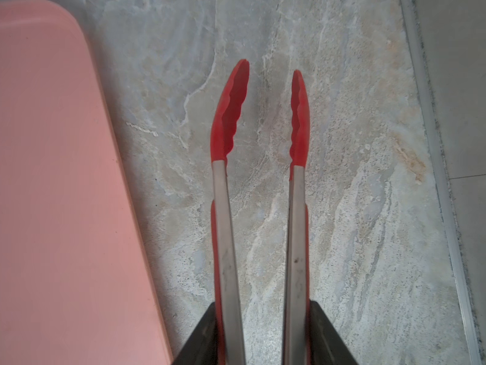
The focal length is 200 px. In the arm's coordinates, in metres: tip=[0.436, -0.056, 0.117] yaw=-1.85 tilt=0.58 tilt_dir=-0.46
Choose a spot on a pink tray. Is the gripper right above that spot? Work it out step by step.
Pink tray: pixel (70, 304)
Spot straight below the gripper: (248, 267)
Gap right in the picture ≈ -0.141 m
Gap up in the picture ≈ -0.022 m
Picture right, in the arm's axes = (cos(yaw), sin(yaw)) = (cos(-1.85), sin(-1.85)) = (-0.276, -0.961)
Picture up, in the arm's axes = (-sin(yaw), cos(yaw)) = (0.961, -0.276)
Move = gap right × picture right + gap up × picture up = -0.141 × (-0.276, -0.961) + (-0.022) × (0.961, -0.276) = (0.018, 0.142) m
Goal = tip + move = (0.436, -0.056) + (0.018, 0.142) = (0.454, 0.086) m
Distance to move = √(0.018² + 0.142²) = 0.143 m
Lined up (within 0.02 m)? 0.143 ≥ 0.02, so no
